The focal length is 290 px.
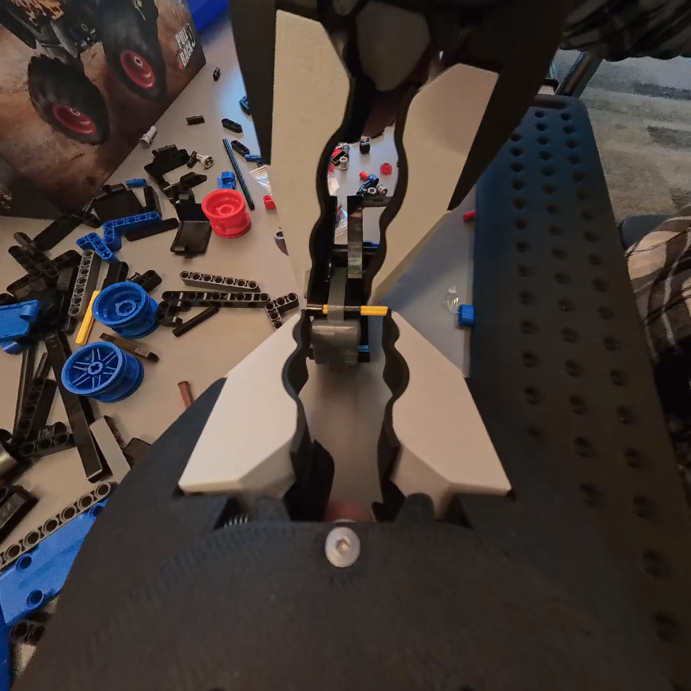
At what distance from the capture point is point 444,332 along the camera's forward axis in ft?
0.633

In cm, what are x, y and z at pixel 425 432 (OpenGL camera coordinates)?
(2.1, -2.2, -7.4)

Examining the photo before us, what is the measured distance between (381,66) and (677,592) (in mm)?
240

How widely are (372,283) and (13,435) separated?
20.3 cm

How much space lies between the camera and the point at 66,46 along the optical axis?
0.654 ft

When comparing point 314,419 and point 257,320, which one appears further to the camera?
point 257,320

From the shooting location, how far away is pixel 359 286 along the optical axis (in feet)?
0.477

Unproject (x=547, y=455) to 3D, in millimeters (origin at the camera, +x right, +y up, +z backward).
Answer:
(99, -54, -143)

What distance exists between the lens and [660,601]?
4.67 inches

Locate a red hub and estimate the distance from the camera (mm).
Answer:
(226,213), 209 mm

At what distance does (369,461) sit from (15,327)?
0.224 metres

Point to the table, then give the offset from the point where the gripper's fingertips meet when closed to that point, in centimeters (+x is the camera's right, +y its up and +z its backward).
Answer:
[261, 269], offset (-6.1, 4.0, -6.0)

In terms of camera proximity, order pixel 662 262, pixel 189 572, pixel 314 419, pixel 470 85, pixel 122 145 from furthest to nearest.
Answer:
pixel 122 145
pixel 662 262
pixel 314 419
pixel 470 85
pixel 189 572

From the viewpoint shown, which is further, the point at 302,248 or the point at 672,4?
the point at 672,4

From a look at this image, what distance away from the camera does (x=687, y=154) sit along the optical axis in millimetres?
1451

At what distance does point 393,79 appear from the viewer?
11.1 centimetres

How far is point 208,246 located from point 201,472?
0.199 m

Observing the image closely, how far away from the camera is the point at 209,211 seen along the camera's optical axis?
8.43 inches

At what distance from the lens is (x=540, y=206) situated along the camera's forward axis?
8.50 inches
